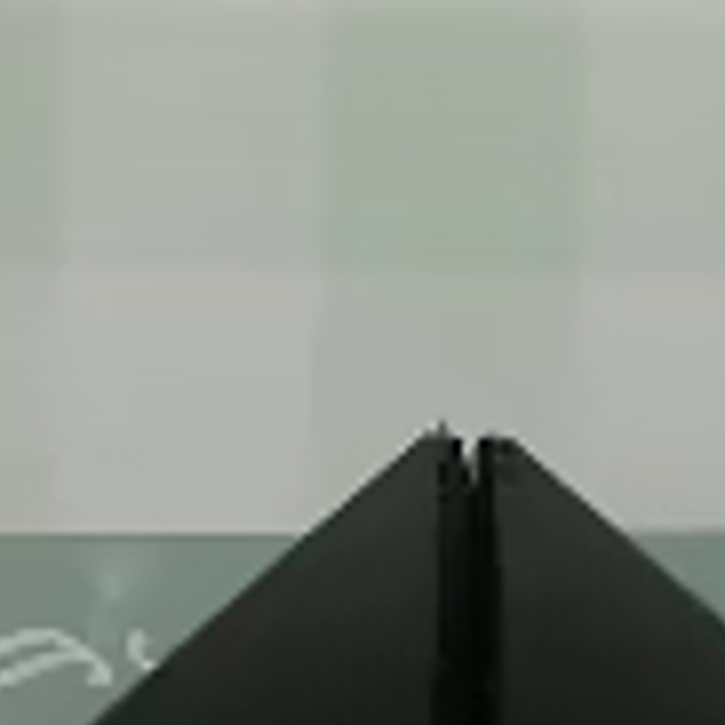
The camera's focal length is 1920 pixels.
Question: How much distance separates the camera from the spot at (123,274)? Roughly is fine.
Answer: 0.28 m

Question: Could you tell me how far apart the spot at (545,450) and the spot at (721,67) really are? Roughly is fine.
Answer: 0.06 m

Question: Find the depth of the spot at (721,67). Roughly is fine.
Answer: 0.29 m

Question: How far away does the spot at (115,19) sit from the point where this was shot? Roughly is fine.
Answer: 0.28 m

